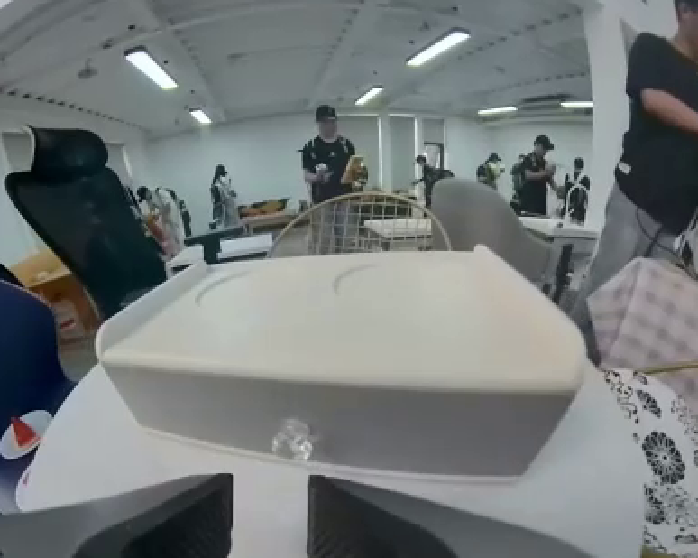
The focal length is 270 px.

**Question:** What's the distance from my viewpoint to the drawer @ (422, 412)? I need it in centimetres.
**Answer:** 9.8

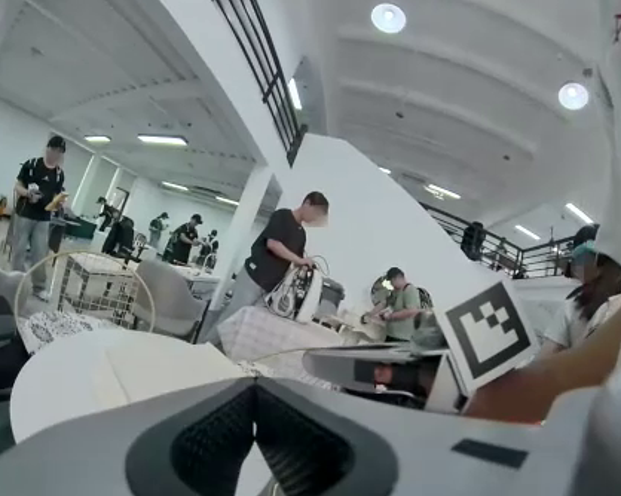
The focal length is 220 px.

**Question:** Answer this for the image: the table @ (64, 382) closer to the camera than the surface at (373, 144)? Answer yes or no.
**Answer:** yes

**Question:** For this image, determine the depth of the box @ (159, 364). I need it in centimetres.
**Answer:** 29.1

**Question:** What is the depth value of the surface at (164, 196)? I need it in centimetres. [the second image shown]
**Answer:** 527.4

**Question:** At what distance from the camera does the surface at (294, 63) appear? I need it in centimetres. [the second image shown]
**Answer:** 355.9

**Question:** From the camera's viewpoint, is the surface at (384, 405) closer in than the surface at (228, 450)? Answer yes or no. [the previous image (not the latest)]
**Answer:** yes

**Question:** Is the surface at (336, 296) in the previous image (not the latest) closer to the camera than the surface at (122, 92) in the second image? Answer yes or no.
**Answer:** yes

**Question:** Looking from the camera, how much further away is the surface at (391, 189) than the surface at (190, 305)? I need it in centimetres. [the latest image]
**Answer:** 308.7

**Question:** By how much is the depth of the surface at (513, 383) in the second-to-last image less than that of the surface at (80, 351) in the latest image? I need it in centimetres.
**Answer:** 15.7

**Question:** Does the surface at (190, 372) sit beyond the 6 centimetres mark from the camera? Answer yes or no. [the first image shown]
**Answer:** yes

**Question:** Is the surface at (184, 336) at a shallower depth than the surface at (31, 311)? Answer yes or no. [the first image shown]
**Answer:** yes

